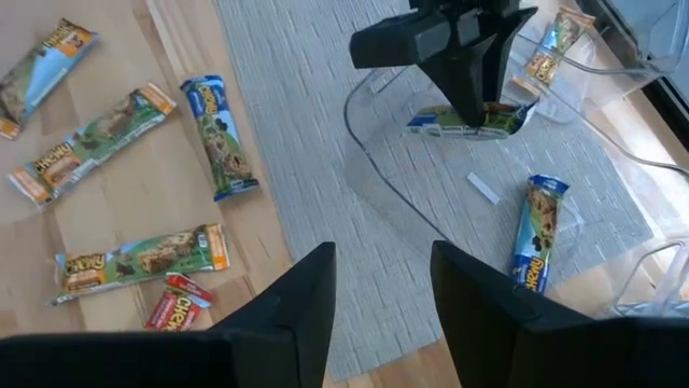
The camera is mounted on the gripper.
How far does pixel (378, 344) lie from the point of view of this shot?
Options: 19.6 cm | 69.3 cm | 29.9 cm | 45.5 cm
29.9 cm
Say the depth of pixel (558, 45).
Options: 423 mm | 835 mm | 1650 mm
423 mm
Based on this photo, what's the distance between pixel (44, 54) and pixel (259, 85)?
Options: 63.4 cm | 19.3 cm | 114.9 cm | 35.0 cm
19.3 cm
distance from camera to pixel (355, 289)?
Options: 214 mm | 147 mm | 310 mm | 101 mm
310 mm
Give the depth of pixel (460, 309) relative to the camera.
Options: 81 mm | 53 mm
81 mm
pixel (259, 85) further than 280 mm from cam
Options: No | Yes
Yes
